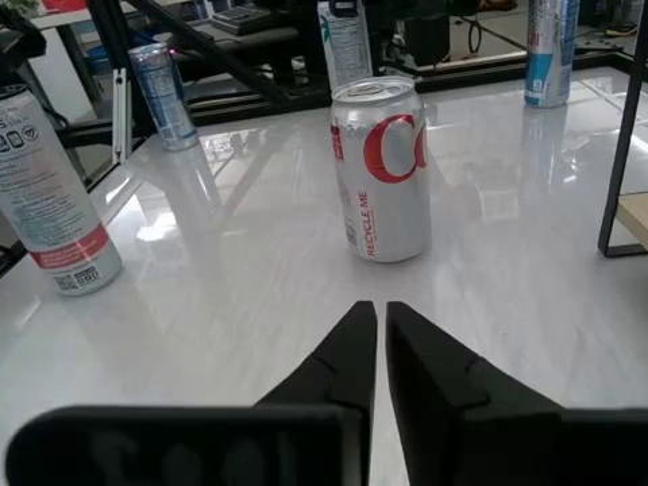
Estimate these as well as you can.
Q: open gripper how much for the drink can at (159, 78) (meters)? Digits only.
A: 0.049
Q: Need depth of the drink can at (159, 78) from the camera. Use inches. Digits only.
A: 22.7
